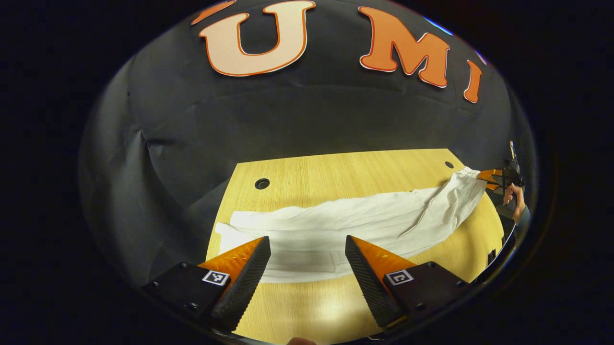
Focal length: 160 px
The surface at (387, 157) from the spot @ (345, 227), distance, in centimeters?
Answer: 42.3 cm
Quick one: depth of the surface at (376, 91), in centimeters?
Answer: 36.7 cm
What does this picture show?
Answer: A fisheye view over a wooden table where a white cloth is laid out, with a gripper in the foreground, another orange-tipped gripper holding the cloth's far right end, and large orange and white letters on a black backdrop.
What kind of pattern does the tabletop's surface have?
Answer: Light wood grain
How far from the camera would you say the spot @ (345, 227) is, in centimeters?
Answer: 36.9 cm
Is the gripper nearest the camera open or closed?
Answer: Open
